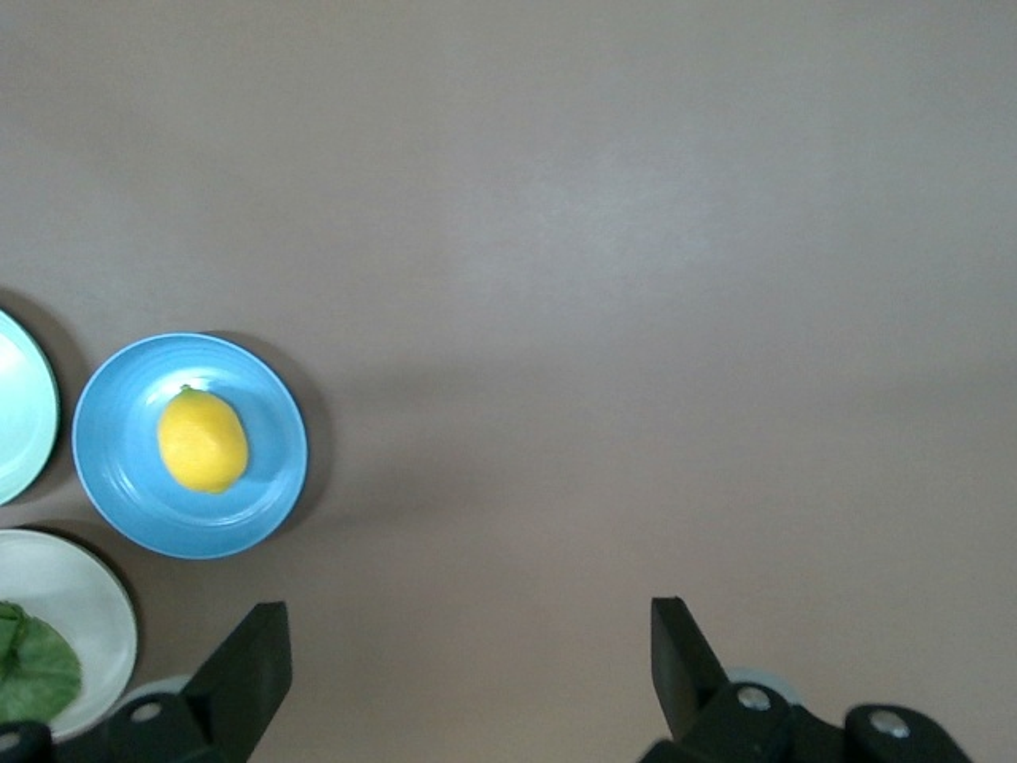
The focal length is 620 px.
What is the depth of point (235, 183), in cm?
51.4
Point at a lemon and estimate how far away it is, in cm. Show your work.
Pixel: (201, 441)
Edge pixels: (167, 407), (237, 478)
Span in the image = √((237 - 167)² + (478 - 407)²) = 100 px
Physical span ≈ 7.9 cm
Depth = focal length · physical span / span in the image = 620 · 7.9 / 100 = 49.0 cm
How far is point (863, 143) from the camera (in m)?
0.512
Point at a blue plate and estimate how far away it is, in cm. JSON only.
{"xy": [119, 477], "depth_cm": 53.8}
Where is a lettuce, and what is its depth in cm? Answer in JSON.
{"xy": [32, 668], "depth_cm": 55.4}
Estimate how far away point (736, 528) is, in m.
0.559
